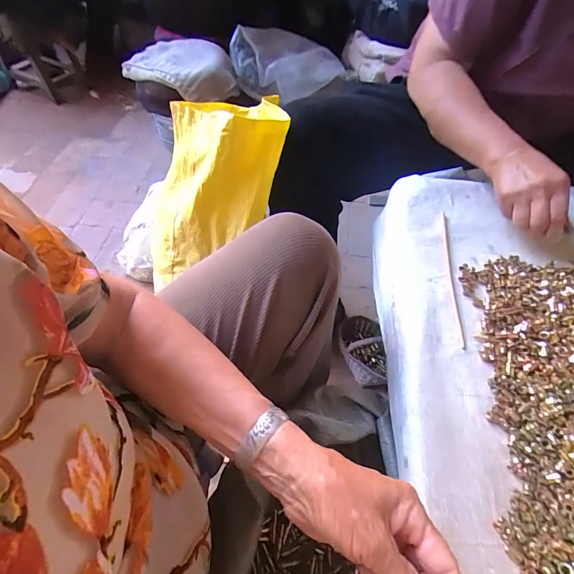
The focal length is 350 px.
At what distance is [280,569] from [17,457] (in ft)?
1.49

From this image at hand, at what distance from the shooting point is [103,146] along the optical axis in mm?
1266

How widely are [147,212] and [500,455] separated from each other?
3.209 ft

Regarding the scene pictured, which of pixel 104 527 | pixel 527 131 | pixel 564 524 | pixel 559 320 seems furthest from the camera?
pixel 527 131

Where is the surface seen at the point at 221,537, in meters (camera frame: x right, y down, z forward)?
(-0.076, 0.289, 0.405)

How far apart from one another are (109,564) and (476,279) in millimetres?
472

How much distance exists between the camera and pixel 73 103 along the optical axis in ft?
4.73

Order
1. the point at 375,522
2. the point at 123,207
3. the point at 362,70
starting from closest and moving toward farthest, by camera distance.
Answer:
the point at 375,522
the point at 123,207
the point at 362,70

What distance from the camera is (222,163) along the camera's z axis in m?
0.52

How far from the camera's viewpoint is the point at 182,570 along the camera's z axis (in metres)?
0.29

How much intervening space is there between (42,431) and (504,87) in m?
0.71

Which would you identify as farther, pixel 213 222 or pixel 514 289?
pixel 213 222

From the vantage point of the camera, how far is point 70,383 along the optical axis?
18.6 centimetres

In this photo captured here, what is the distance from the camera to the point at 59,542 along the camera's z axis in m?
0.16

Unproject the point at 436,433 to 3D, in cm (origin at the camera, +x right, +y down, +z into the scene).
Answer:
(15.0, 14.7, 35.1)

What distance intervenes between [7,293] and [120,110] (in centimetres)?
149.6

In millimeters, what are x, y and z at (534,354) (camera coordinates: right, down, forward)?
(276, 75, 391)

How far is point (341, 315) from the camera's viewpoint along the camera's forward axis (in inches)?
32.13

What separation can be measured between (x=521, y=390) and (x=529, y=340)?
6.1cm

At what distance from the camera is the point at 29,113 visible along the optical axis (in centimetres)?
137.2

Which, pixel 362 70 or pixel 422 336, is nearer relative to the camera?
pixel 422 336

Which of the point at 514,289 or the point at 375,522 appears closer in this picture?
the point at 375,522

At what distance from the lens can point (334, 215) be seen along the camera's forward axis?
27.83 inches
